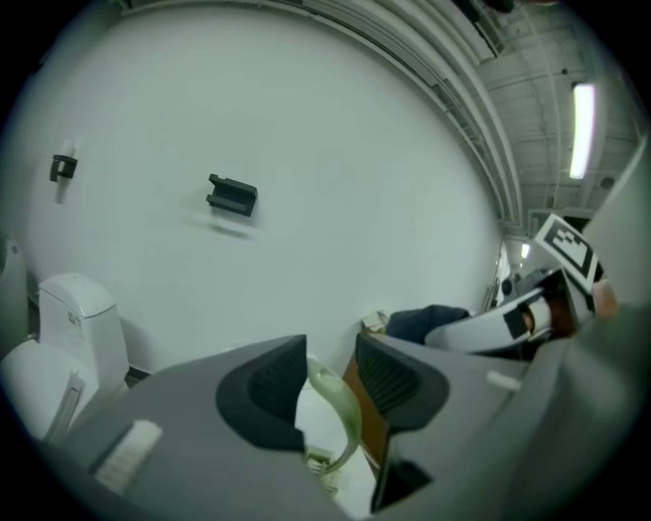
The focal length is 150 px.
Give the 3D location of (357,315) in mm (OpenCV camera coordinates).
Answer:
(164, 325, 847)

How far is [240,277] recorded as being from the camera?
0.58 m

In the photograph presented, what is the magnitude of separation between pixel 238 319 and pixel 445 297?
1687 mm

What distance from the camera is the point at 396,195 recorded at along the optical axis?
2.637ft

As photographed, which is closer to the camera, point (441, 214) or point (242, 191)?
point (242, 191)

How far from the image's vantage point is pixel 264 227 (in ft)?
1.93

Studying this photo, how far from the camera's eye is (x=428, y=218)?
96.0 cm

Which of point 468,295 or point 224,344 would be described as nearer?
point 224,344

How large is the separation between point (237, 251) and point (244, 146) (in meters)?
0.43

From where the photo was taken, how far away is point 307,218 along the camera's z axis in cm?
64.4

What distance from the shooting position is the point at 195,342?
0.53 metres

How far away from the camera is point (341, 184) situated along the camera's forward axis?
671 millimetres

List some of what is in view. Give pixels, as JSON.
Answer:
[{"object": "toilet brush", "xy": [344, 415]}]

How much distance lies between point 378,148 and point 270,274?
2.822 ft

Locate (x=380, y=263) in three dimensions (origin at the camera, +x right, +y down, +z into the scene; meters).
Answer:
(0.294, 0.018, 0.842)

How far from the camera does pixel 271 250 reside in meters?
0.61

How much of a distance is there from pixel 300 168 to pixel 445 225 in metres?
1.19

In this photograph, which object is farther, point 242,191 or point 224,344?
point 224,344
